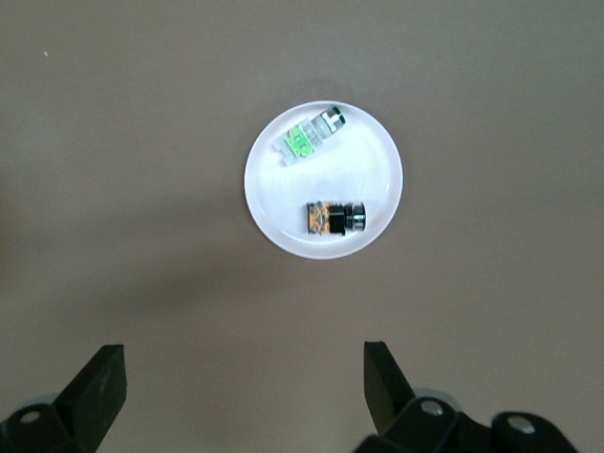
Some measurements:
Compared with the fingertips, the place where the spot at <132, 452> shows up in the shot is lower.
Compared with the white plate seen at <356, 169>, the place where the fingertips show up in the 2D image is lower.
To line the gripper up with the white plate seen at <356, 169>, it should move 11.5 centimetres to the right and 6.2 centimetres up.
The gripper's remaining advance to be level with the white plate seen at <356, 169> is 32.9 centimetres.
